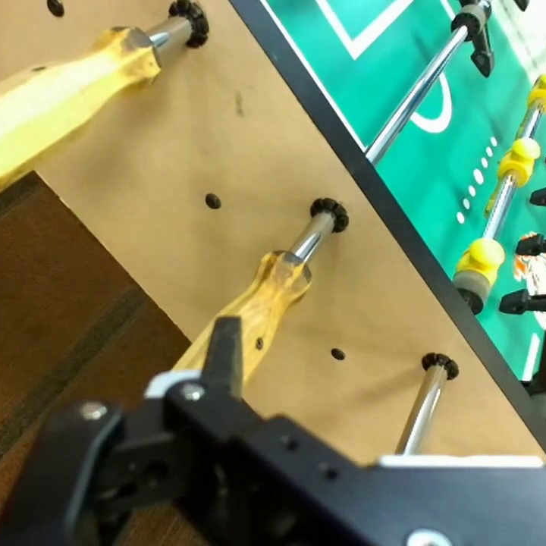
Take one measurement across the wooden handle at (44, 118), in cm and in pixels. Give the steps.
True span ≈ 3.3 cm
Edges: (22, 73), (57, 143)
Span in the image = √((57 - 22)² + (143 - 73)²) = 78 px
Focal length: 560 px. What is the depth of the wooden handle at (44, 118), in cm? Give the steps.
Depth = focal length × true span / span in the image = 560 × 3.3 / 78 = 23.7 cm
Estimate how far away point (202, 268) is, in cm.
49.9
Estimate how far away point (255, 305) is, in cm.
30.1
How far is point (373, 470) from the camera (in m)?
0.08
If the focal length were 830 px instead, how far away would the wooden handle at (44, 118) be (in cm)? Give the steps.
Depth = focal length × true span / span in the image = 830 × 3.3 / 78 = 35.1 cm
